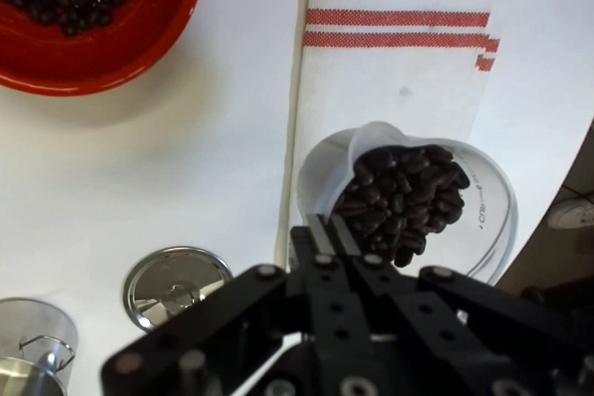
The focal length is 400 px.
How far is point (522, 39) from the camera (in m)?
0.323
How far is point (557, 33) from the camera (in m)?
0.327
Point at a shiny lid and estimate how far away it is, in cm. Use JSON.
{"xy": [177, 275], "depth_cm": 34.2}
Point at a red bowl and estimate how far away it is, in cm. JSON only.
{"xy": [18, 53], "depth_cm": 23.7}
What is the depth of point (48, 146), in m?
0.284
